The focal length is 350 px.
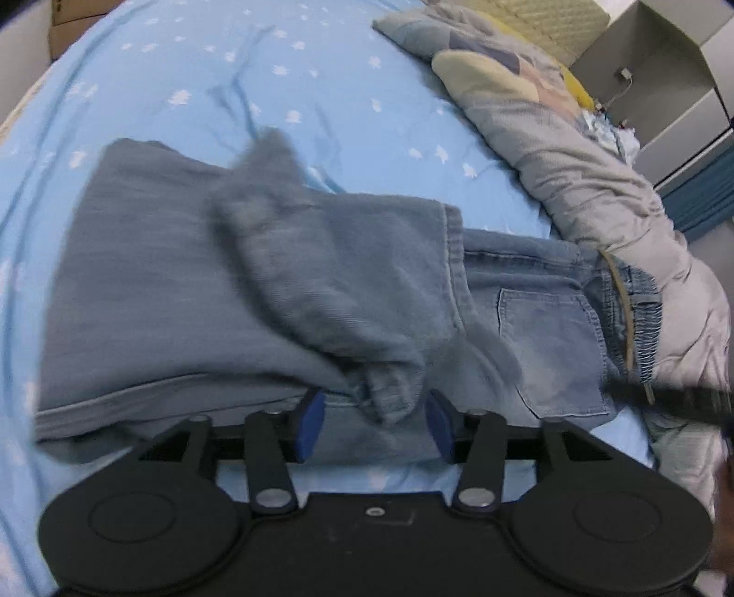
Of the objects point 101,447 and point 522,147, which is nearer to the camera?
point 101,447

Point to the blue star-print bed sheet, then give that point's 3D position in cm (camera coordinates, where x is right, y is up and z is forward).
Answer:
(191, 81), at (-21.2, 26.4, 31.3)

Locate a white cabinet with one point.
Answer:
(663, 72)

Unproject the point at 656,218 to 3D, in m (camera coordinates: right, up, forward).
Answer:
(0.508, 0.150, 0.435)

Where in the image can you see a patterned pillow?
[496,77]

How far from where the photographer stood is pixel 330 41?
47.6cm

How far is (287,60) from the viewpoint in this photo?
1.310 feet

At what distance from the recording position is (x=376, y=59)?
49.9 centimetres

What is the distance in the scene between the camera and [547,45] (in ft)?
3.517

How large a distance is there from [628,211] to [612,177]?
0.059 metres

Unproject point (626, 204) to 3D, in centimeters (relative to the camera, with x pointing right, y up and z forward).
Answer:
(41.7, 15.8, 42.3)

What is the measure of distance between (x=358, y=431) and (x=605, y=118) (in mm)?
1992

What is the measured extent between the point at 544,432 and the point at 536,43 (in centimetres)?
168.8

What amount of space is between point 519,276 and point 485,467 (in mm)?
286

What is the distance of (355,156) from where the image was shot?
0.352 metres

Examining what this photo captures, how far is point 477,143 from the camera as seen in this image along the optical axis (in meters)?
0.481

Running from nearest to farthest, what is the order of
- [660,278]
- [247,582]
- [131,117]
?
[247,582] → [131,117] → [660,278]

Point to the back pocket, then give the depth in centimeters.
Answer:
(551,350), 29.3 centimeters

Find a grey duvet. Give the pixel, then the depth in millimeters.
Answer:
(607,183), 417 millimeters

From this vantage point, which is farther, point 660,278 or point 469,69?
point 469,69

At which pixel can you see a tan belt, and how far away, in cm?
[629,324], 32.3 cm

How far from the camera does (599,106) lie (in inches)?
52.24

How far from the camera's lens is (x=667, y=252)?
0.387 meters
